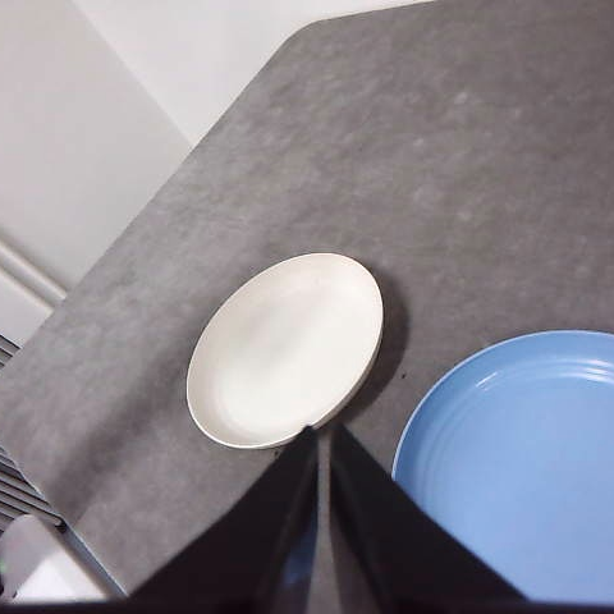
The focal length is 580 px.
<question>To put the blue plate near <562, 450> at the image centre by turning the camera, should the camera turn left or right?</question>
<answer>right</answer>
<question>Which way should the blue plate near <562, 450> be pushed to move it toward the nearest side edge of the photo, left or right?</question>
<answer>right</answer>
